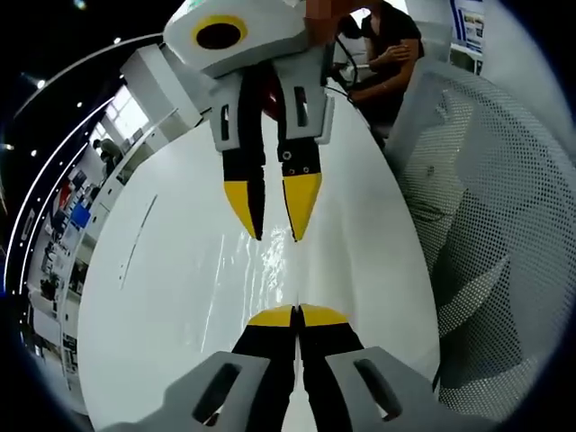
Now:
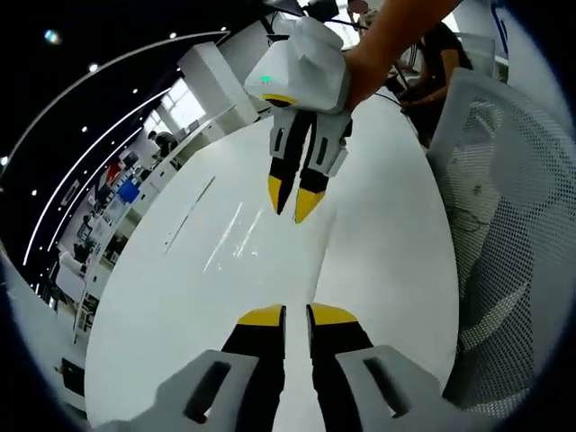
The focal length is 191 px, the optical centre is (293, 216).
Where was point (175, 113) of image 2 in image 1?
[119, 124]
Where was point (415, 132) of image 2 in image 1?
[366, 125]
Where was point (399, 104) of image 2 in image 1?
[346, 95]
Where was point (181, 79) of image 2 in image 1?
[124, 86]
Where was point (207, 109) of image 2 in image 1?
[150, 116]
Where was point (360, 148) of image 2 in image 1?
hidden
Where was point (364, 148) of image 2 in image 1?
hidden
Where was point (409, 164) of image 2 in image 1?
[365, 165]
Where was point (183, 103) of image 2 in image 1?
[126, 111]
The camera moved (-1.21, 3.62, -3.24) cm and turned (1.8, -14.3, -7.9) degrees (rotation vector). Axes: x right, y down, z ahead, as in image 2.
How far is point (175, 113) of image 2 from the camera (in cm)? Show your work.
Match in image 1: (119, 124)
Lens distortion: too large to triangulate
Depth ≈ 416.1 cm
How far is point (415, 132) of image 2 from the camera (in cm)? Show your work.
Match in image 1: (366, 125)
Lens distortion: too large to triangulate
Depth ≈ 32.2 cm
